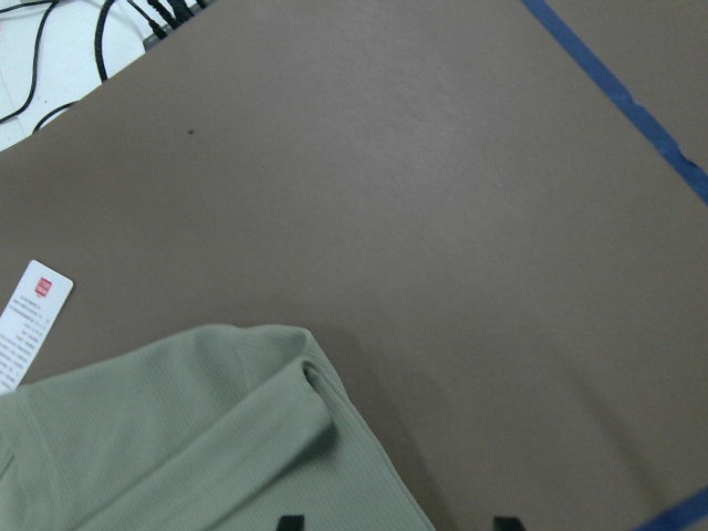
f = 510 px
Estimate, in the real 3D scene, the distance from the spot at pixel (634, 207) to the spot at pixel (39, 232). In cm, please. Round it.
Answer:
37 cm
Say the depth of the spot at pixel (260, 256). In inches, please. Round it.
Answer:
12 in
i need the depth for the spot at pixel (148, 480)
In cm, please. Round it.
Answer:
28 cm
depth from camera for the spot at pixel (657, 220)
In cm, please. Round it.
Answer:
26 cm
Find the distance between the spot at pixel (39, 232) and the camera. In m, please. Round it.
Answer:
0.35 m
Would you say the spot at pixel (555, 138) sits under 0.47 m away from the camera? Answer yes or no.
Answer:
Yes
